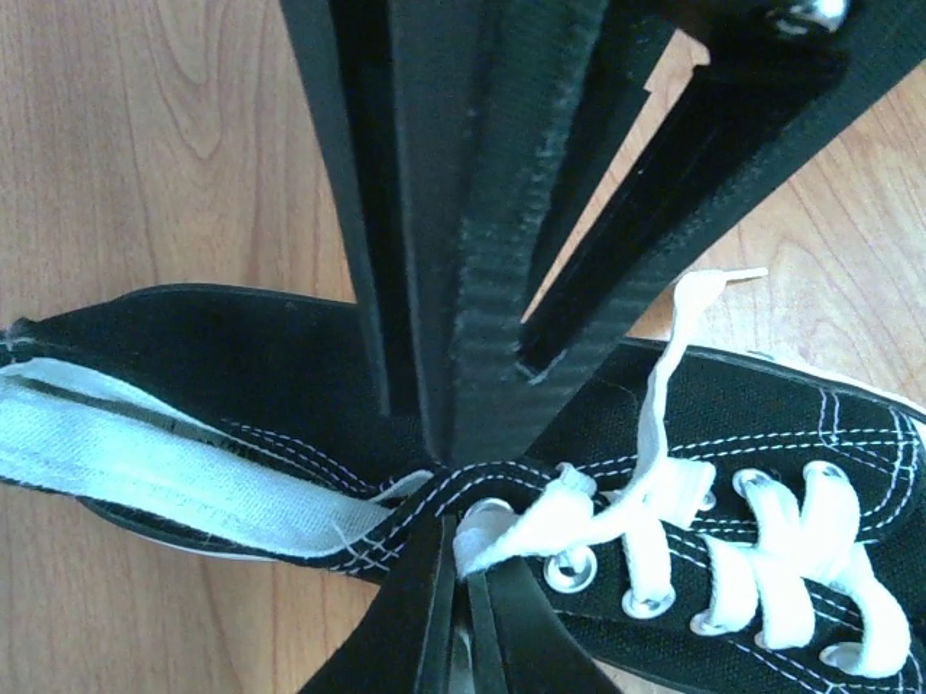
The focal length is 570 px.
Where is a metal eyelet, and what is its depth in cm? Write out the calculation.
Location: (647, 607)
Opposite edges: (622, 605), (673, 603)
Size in the image = √((673 - 622)² + (605 - 603)²) = 51 px
Actual size ≈ 1.0 cm
Distance = focal length × actual size / size in the image = 570 × 1.0 / 51 = 11.2 cm
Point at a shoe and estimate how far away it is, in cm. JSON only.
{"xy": [239, 389], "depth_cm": 12.1}
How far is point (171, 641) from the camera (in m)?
0.141
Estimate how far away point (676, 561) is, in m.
0.107
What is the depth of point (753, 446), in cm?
13.5
